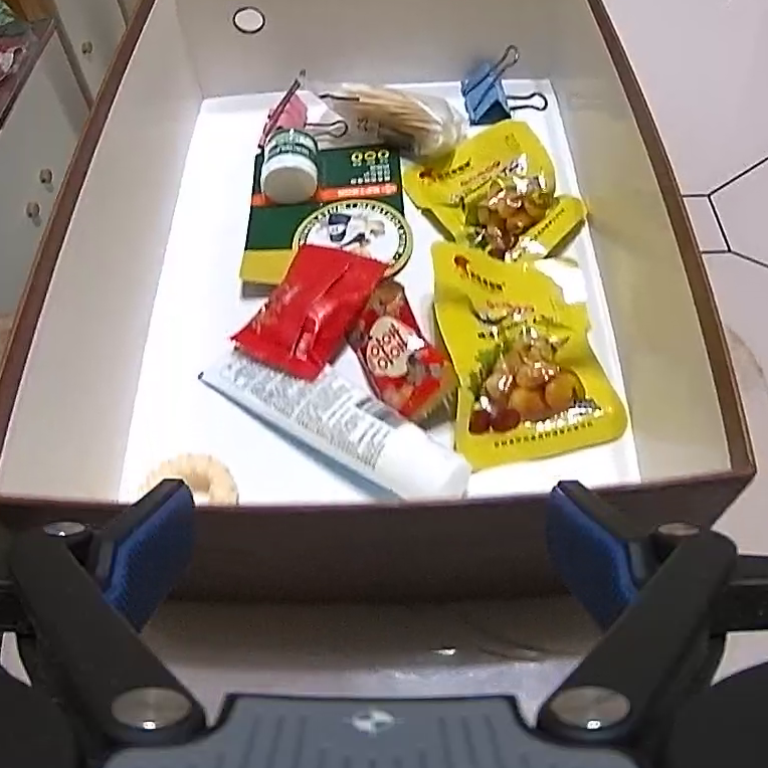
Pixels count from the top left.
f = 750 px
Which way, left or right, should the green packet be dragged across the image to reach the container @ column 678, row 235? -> Right
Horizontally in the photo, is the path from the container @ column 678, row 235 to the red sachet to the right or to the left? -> Left
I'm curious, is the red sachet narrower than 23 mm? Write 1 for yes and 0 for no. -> 0
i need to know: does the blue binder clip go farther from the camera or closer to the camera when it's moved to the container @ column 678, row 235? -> Closer
